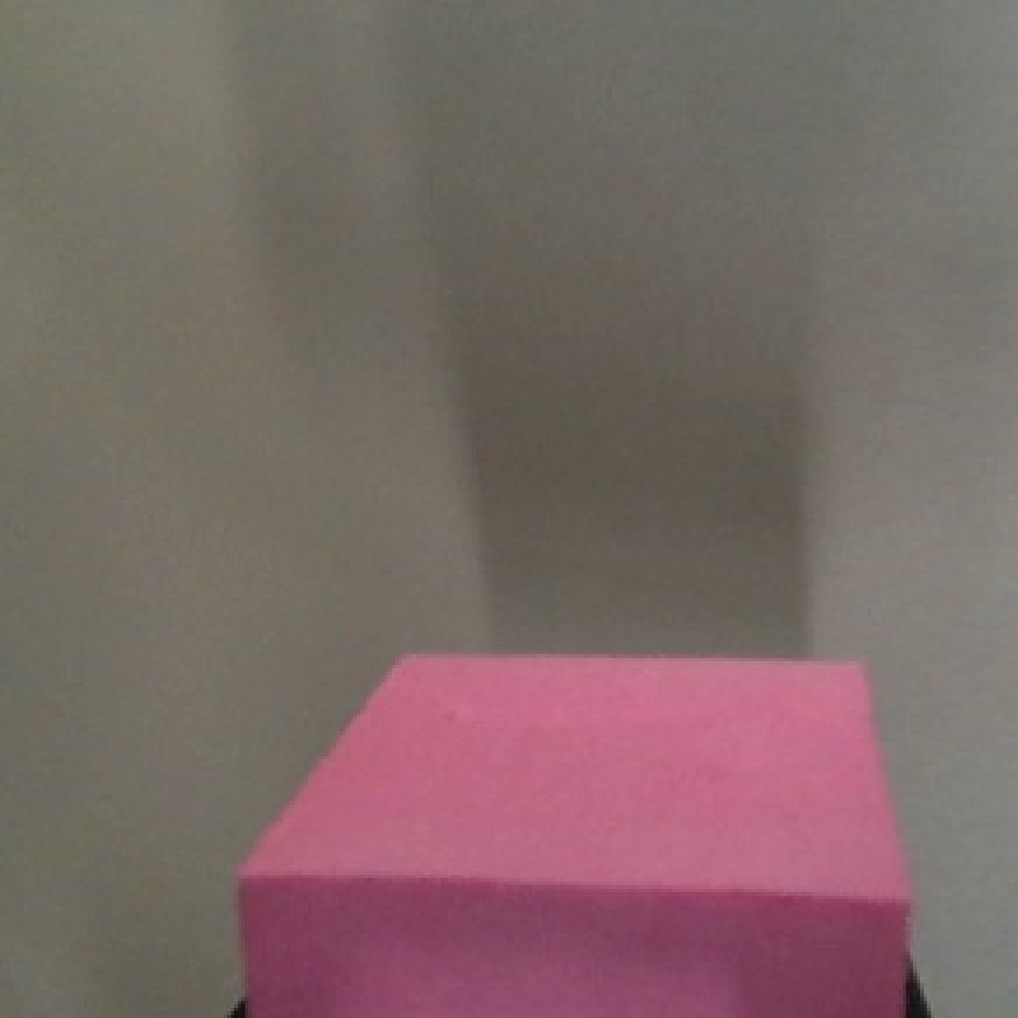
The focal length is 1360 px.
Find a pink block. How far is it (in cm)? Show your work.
Position in the image: (582, 907)
Endpoints: (250, 1005), (900, 1005)
Span in the image = 900 − 250 = 650 px
Actual span ≈ 5.9 cm
Depth = focal length × actual span ÷ span in the image = 1360 × 5.9 ÷ 650 = 12.3 cm
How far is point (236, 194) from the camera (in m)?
0.265
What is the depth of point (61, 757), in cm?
29.9
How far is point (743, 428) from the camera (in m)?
0.249
